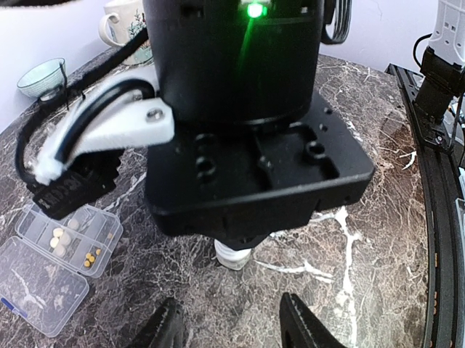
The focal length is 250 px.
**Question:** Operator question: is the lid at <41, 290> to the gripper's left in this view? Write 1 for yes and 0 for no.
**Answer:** 1

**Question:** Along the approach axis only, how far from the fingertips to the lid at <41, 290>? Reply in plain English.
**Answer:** 5.6 centimeters.

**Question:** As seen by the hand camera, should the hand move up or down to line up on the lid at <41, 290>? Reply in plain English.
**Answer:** Looks like down.

